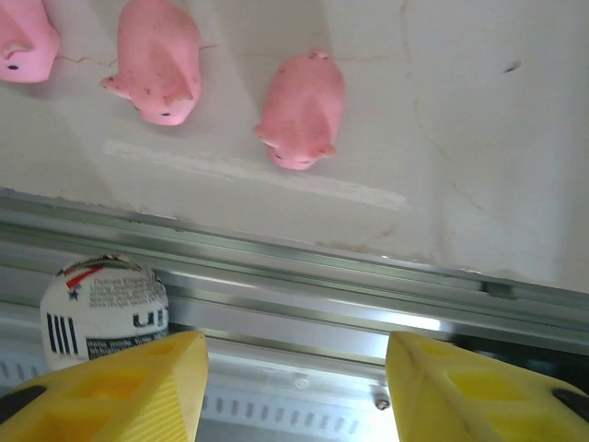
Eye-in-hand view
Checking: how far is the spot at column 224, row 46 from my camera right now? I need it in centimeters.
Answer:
14.8 centimeters
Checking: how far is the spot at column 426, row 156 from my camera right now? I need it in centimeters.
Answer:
16.5 centimeters
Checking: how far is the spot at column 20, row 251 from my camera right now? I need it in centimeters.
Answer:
20.4 centimeters
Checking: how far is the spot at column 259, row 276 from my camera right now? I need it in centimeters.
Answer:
20.2 centimeters
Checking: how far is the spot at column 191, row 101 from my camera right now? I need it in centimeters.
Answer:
14.2 centimeters
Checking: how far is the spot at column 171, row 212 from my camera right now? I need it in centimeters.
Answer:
18.6 centimeters
